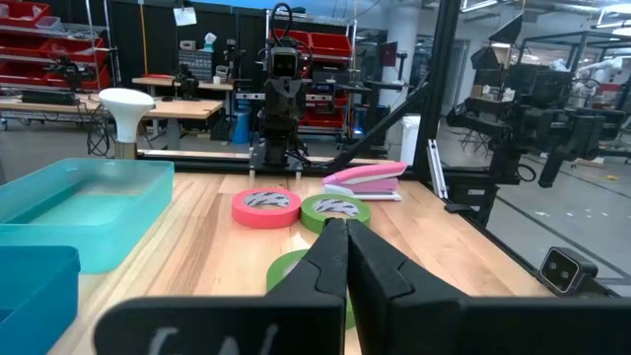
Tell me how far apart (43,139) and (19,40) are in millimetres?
1055

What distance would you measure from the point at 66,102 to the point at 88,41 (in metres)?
1.219

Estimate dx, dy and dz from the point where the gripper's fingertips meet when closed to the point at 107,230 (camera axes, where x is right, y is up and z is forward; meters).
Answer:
(-0.248, -0.036, 0.248)

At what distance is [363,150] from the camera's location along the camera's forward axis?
0.772m

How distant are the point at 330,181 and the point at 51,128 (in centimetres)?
404.6

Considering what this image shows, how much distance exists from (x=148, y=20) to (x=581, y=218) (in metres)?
4.487

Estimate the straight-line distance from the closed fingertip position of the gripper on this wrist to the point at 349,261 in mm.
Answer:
24

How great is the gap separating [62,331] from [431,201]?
2.035 ft

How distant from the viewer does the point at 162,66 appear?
346.8 cm

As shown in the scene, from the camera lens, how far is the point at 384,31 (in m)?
4.089

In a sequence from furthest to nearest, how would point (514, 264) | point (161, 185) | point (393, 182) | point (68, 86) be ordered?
1. point (68, 86)
2. point (393, 182)
3. point (161, 185)
4. point (514, 264)

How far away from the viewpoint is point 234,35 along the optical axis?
3.481 metres

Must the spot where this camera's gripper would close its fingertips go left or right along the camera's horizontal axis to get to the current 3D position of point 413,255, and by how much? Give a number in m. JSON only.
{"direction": "right", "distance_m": 0.129}

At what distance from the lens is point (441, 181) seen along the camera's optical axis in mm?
723

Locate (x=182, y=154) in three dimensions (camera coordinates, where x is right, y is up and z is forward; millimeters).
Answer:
(-340, 68, 800)

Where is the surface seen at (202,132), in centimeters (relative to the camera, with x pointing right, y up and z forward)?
(-116.6, 49.0, 321.3)

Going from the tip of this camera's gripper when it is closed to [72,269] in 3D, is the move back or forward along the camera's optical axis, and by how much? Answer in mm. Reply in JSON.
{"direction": "forward", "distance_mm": 186}

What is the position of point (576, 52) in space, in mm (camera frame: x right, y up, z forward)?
(2899, 1444, 3546)

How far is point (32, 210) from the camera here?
475 millimetres

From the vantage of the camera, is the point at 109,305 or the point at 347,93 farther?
the point at 347,93

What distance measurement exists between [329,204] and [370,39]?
4.051 metres

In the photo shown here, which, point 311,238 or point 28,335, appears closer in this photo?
point 28,335

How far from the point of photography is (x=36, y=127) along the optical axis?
339.8cm

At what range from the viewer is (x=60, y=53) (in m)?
3.153

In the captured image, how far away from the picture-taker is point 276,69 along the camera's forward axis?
594mm

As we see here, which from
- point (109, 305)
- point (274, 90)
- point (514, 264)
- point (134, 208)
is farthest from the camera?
point (274, 90)

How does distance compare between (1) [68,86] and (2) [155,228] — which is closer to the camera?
(2) [155,228]
